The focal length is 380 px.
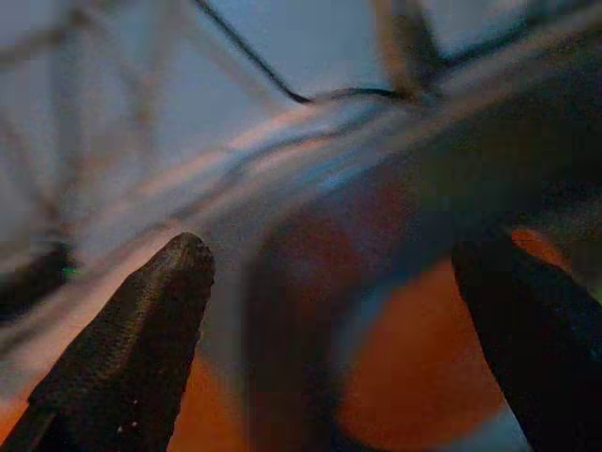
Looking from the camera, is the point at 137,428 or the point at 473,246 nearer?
the point at 137,428

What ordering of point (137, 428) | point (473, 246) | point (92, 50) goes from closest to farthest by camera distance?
1. point (137, 428)
2. point (473, 246)
3. point (92, 50)

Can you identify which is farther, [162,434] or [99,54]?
[99,54]

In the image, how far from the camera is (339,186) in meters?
0.346

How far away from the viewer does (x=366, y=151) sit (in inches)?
14.16

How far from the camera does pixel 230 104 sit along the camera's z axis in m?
0.387

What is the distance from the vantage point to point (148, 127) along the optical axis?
0.378 m

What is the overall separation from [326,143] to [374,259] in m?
0.132

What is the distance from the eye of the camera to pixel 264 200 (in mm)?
366

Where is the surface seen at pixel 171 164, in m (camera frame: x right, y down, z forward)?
(-0.141, -0.072, 0.406)

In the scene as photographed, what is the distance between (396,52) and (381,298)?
252 millimetres

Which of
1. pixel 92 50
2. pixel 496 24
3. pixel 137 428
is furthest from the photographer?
pixel 496 24

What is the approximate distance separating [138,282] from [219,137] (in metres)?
0.350

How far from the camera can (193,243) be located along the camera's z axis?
0.309 ft

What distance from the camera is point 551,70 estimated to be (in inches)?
13.12

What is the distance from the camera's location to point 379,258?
1.240ft

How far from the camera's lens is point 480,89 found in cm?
35.7

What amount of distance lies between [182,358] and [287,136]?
35.4 cm

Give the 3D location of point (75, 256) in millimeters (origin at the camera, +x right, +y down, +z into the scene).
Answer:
(-241, 26, 401)

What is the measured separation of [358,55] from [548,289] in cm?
37.1

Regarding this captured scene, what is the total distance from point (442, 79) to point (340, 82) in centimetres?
11.1

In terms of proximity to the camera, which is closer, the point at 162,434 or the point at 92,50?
the point at 162,434

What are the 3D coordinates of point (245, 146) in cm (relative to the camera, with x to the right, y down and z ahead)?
(-6.2, -9.2, 41.1)
